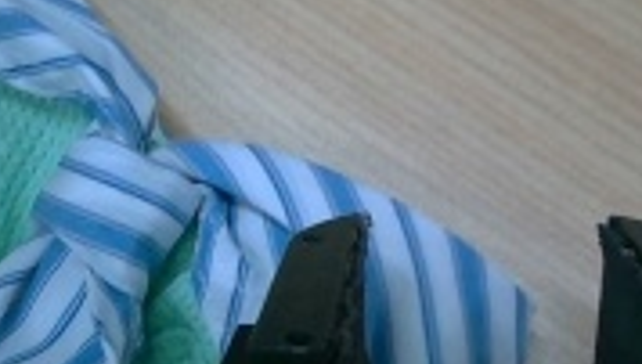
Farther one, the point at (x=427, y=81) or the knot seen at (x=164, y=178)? The point at (x=427, y=81)
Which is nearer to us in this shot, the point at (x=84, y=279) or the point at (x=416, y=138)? The point at (x=84, y=279)
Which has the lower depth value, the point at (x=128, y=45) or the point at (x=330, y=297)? The point at (x=330, y=297)
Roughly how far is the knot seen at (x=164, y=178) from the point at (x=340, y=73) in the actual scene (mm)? Roughly 43 mm
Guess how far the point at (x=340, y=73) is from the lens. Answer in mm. Roughly 150 mm
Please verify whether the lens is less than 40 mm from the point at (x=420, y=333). No
